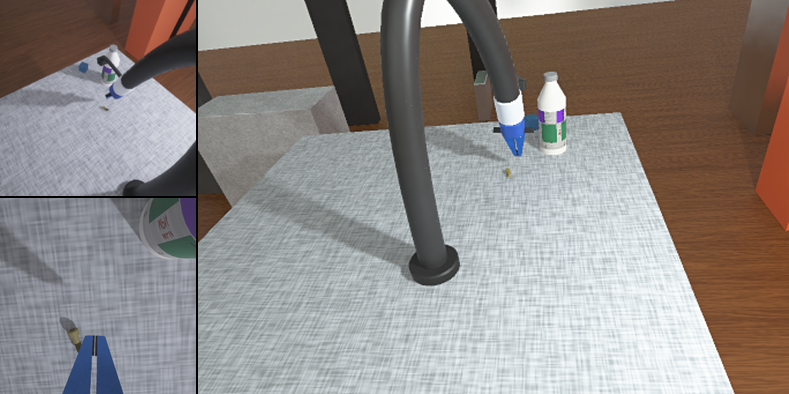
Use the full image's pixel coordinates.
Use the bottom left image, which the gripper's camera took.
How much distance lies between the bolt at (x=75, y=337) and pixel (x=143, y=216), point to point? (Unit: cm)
14.0
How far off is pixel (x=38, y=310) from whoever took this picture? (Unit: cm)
17.8
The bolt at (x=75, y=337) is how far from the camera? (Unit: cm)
17.4
